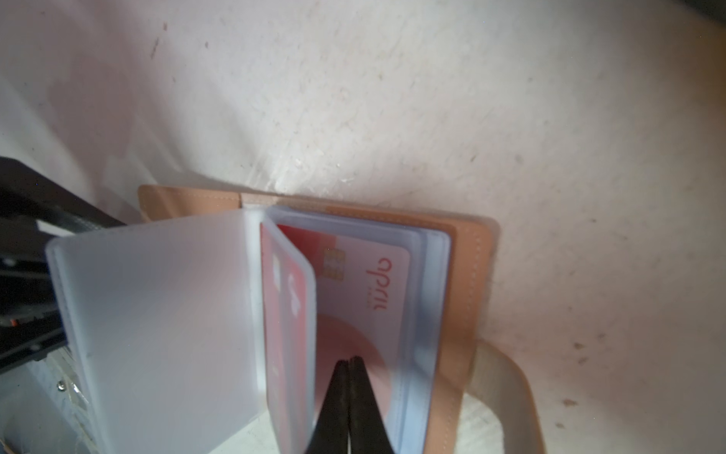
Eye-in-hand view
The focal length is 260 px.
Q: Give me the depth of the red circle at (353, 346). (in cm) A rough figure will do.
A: 10 cm, roughly.
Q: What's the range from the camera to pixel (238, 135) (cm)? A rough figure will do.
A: The camera is 11 cm from pixel (238, 135).
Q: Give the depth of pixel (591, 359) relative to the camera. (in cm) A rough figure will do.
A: Estimated at 9 cm.
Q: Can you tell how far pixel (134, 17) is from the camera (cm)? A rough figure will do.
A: Roughly 11 cm.
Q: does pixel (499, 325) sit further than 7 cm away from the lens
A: yes
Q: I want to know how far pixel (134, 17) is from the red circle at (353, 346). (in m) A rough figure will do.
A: About 0.17 m.
